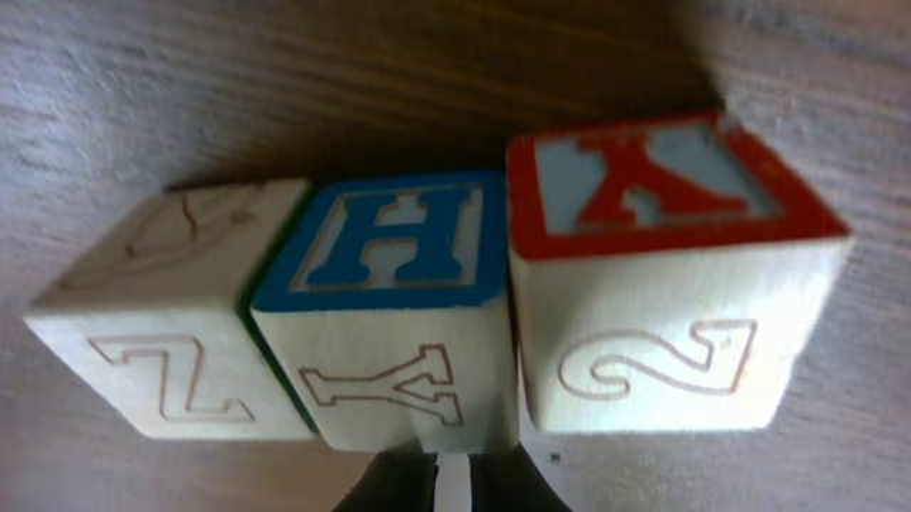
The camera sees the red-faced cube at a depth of 0.04 m.
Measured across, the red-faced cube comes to 0.03 m.
